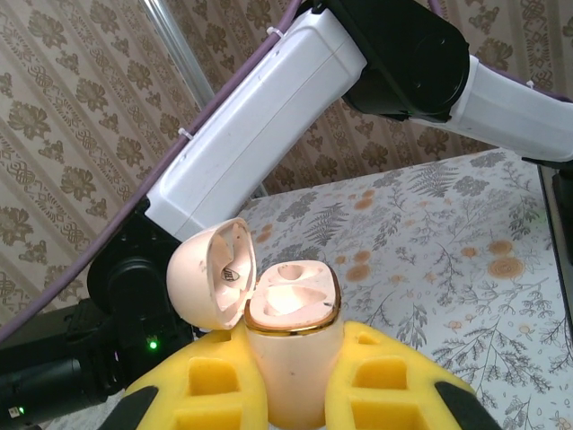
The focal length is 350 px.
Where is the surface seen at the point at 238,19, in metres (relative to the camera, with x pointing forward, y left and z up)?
(0.824, 0.114, 0.463)

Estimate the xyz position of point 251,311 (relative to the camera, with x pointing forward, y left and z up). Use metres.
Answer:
(0.075, 0.007, -0.020)

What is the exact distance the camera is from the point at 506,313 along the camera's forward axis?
38.0 cm

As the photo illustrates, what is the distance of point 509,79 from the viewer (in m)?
0.307

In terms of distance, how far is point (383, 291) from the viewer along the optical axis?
494mm

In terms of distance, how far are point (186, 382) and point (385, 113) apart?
0.907 ft

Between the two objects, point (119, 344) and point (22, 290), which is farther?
point (22, 290)

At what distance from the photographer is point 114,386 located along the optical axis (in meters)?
0.252

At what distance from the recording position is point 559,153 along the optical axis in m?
0.357

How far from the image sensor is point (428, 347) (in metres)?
0.388

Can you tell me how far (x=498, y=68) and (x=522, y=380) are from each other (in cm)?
58.0

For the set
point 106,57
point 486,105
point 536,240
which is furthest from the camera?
point 106,57

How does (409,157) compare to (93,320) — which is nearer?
(93,320)

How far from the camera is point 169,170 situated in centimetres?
23.4

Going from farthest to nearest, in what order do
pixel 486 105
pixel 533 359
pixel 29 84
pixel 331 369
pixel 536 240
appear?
pixel 29 84 → pixel 536 240 → pixel 533 359 → pixel 486 105 → pixel 331 369

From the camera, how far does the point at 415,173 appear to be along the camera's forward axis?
2.432 feet

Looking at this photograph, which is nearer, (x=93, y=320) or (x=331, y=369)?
(x=331, y=369)

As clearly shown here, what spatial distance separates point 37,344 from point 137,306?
0.255ft

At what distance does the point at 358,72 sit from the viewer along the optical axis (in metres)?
0.249

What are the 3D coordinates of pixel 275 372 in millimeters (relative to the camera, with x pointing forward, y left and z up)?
(70, 2, -32)

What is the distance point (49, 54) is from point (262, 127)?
2.239 feet

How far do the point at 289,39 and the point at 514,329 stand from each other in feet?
1.179

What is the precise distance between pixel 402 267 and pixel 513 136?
24.7 centimetres
